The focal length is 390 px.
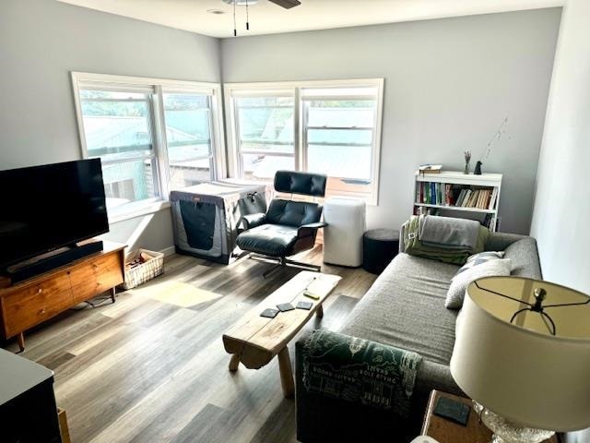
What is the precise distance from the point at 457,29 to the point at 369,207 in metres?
2.04

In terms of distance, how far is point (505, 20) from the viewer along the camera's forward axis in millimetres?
3623

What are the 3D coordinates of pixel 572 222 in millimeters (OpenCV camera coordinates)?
(1301, 6, 1817)

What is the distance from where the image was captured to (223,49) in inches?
200

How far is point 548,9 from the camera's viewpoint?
137 inches

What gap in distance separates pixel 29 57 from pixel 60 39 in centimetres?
33

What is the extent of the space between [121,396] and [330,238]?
100 inches

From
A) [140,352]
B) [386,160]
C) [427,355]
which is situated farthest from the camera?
[386,160]

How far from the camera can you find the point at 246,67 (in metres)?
4.98

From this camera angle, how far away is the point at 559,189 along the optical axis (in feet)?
7.56

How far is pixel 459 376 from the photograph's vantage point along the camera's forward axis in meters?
0.92

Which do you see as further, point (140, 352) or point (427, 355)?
point (140, 352)

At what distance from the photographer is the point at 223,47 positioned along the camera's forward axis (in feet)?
16.6

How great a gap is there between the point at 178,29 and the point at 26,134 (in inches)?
83.4

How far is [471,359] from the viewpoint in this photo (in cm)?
87

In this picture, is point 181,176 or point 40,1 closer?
point 40,1

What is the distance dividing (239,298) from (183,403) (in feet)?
4.44

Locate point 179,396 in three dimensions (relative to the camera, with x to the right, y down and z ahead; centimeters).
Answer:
(-71, 107, 237)

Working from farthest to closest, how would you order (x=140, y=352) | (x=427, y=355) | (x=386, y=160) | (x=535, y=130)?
(x=386, y=160) > (x=535, y=130) > (x=140, y=352) > (x=427, y=355)

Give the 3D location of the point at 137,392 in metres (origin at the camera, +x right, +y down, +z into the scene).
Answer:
(-0.98, 1.06, 2.40)

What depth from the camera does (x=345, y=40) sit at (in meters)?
4.33

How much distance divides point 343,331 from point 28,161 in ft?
9.47
